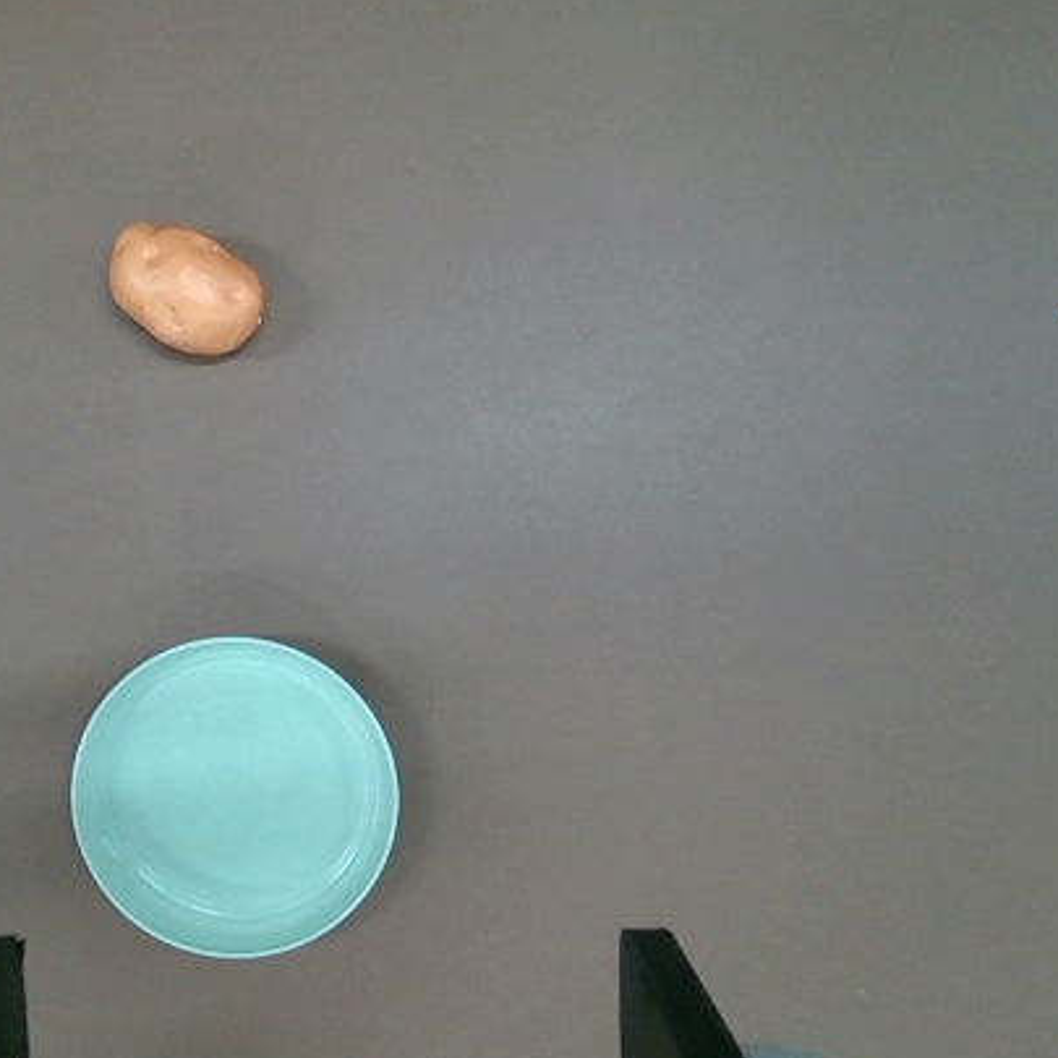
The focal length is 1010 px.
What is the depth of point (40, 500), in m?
0.625
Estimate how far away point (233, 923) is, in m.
0.627
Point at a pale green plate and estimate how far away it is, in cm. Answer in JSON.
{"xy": [236, 795], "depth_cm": 62.8}
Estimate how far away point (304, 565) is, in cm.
62.7
